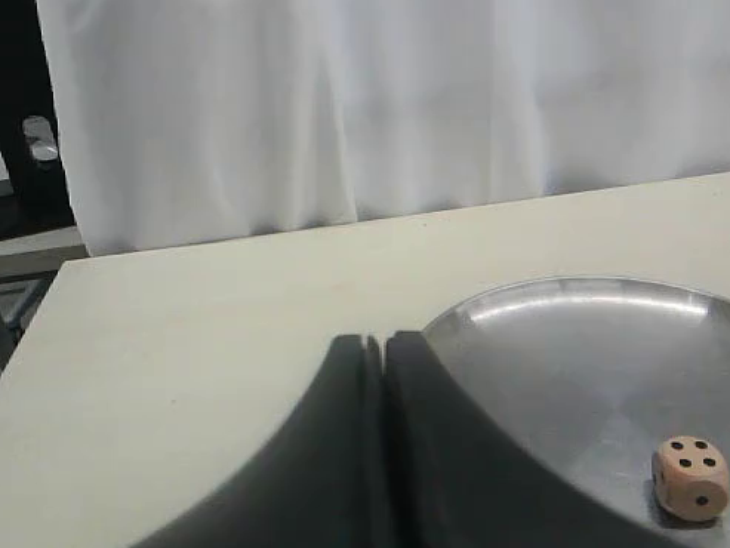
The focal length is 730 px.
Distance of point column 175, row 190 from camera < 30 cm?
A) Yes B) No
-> B
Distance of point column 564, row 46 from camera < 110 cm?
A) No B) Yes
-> B
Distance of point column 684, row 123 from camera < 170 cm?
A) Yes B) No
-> A
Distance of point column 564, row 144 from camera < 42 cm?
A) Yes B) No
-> B
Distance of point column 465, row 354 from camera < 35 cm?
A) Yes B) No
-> B
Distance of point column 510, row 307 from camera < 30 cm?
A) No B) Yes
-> A
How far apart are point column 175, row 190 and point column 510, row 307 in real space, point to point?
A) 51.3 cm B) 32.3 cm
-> B
